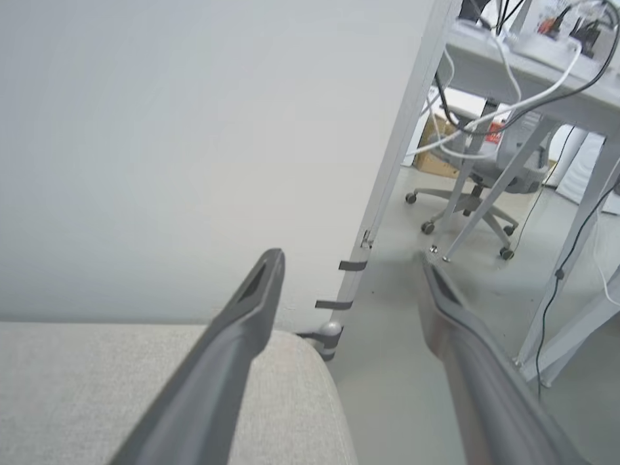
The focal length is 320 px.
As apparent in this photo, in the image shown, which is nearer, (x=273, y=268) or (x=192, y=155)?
(x=273, y=268)

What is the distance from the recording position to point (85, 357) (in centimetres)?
34.5

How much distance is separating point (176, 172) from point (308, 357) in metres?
0.308

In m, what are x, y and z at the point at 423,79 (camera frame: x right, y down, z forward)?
(0.143, -0.194, 0.394)

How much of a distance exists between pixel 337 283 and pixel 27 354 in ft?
1.356

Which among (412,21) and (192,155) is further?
(192,155)

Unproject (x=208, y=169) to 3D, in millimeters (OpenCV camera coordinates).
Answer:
(-137, -85, 446)

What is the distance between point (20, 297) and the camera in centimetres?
53.8

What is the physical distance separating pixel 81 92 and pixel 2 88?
8.8 centimetres

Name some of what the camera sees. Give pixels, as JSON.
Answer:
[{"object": "metal-legged desk", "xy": [573, 106]}, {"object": "office chair", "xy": [481, 185]}]

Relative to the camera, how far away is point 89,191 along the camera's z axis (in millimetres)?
455

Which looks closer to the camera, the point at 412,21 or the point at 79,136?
the point at 412,21

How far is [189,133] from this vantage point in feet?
1.376

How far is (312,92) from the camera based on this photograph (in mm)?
396

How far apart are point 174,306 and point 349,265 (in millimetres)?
309

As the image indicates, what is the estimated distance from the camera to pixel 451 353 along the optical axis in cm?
7.4

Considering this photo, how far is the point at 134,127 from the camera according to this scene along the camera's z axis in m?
0.413

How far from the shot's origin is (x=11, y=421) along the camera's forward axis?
27.3 cm
